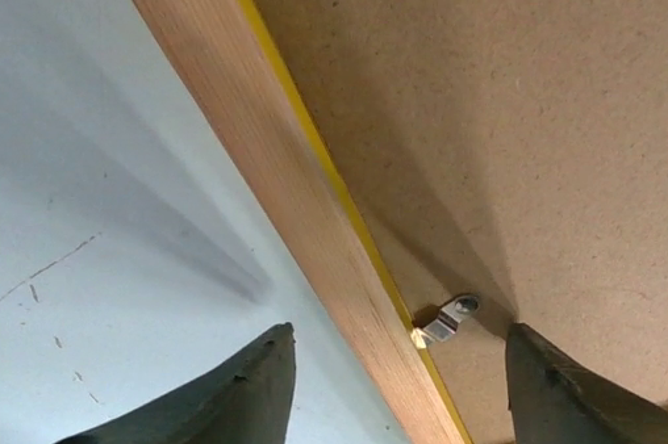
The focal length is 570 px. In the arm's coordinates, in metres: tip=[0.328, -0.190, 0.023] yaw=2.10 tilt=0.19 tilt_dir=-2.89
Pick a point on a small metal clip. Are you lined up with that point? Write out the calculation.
Small metal clip: at (456, 310)
Where the gripper would land: (398, 338)
Error right in the picture ≈ 0.015 m
Error up in the picture ≈ 0.006 m
Picture right, in the arm's axes = (cos(yaw), sin(yaw)) = (cos(2.10), sin(2.10)) = (-0.505, 0.863)
Picture up, in the arm's axes = (-sin(yaw), cos(yaw)) = (-0.863, -0.505)
Move = error right × picture right + error up × picture up = 0.015 × (-0.505, 0.863) + 0.006 × (-0.863, -0.505) = (-0.013, 0.010) m
Goal = tip + move = (0.328, -0.190) + (-0.013, 0.010) = (0.315, -0.180) m
Length of the move = √((-0.013)² + 0.010²) = 0.016 m
Lined up (within 0.02 m)? 0.016 < 0.02, so yes
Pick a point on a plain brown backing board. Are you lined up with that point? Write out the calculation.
Plain brown backing board: at (639, 133)
Where the gripper would land: (398, 338)
Error right in the picture ≈ 0.050 m
Error up in the picture ≈ 0.056 m
Picture right, in the arm's axes = (cos(yaw), sin(yaw)) = (cos(2.10), sin(2.10)) = (-0.505, 0.863)
Picture up, in the arm's axes = (-sin(yaw), cos(yaw)) = (-0.863, -0.505)
Move = error right × picture right + error up × picture up = 0.050 × (-0.505, 0.863) + 0.056 × (-0.863, -0.505) = (-0.074, 0.015) m
Goal = tip + move = (0.328, -0.190) + (-0.074, 0.015) = (0.254, -0.175) m
Length of the move = √((-0.074)² + 0.015²) = 0.076 m
Lined up (within 0.02 m)? 0.076 ≥ 0.02, so no
